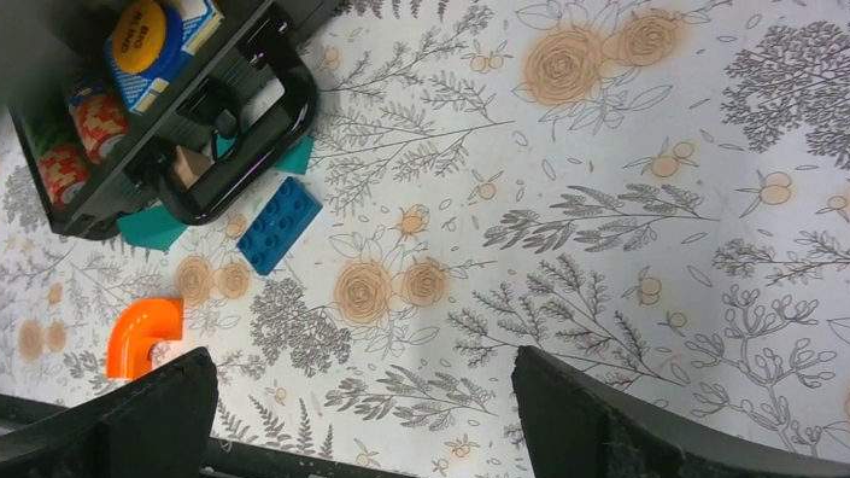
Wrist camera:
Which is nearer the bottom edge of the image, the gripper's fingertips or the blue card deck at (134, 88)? the gripper's fingertips
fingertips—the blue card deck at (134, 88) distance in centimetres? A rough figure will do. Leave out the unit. 30
